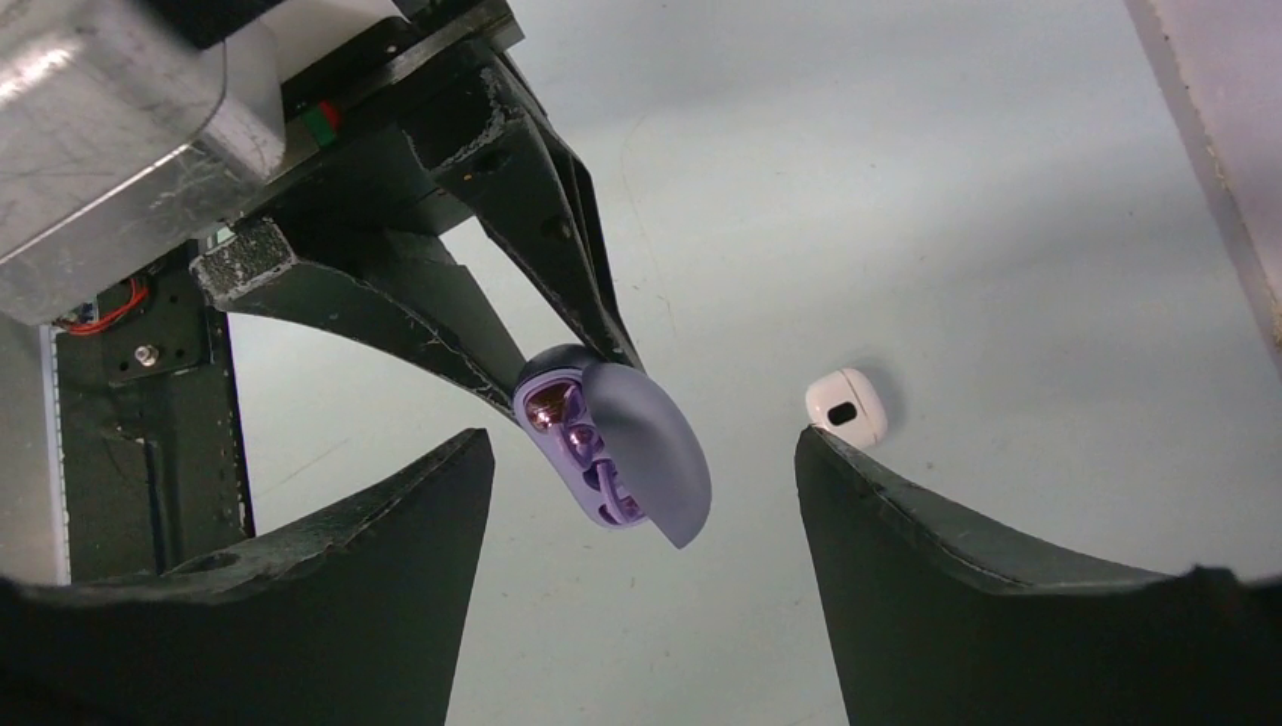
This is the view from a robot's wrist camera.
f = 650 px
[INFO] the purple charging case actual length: 6.8 centimeters
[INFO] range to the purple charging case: 16.9 centimeters
